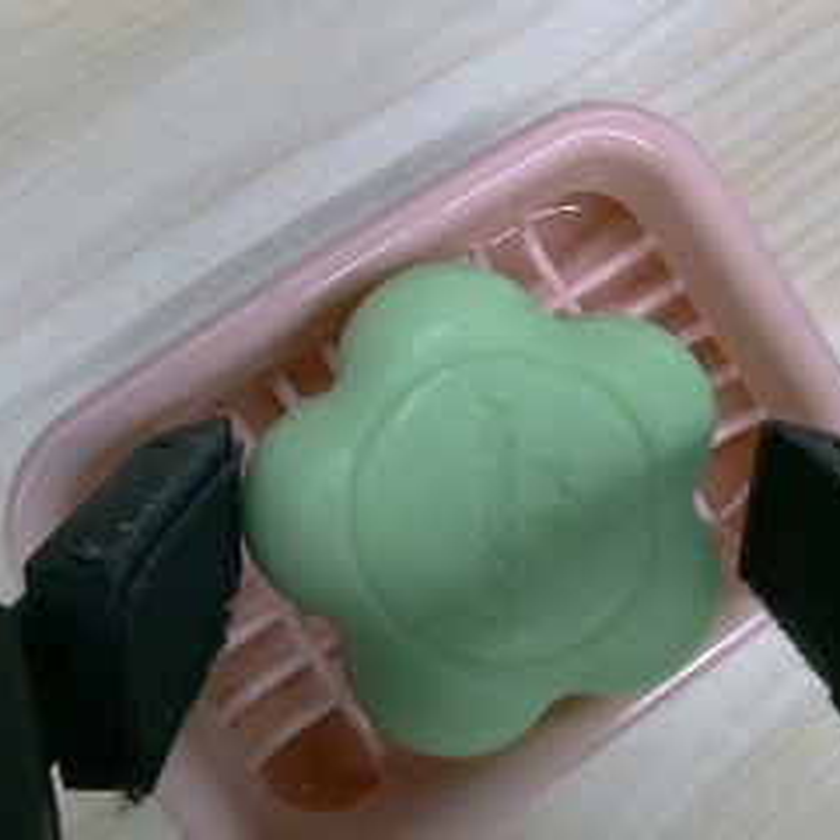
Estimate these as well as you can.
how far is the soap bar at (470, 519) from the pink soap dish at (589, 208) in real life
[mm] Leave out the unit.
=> 69
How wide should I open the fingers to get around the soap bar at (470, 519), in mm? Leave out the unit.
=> 58
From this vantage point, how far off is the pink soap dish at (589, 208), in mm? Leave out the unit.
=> 135
